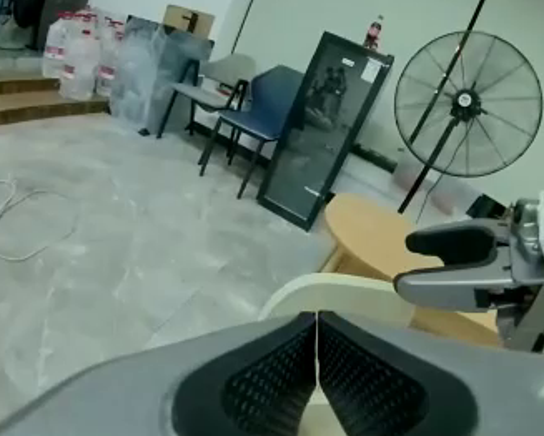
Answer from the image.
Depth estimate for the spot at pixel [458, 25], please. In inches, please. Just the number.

46.4

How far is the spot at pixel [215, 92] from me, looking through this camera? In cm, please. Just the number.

211.4

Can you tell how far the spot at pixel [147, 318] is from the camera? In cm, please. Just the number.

76.3

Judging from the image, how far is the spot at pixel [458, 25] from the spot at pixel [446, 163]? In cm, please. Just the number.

114.7

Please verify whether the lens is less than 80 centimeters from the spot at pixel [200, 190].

No.

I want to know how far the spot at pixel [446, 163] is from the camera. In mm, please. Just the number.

1141

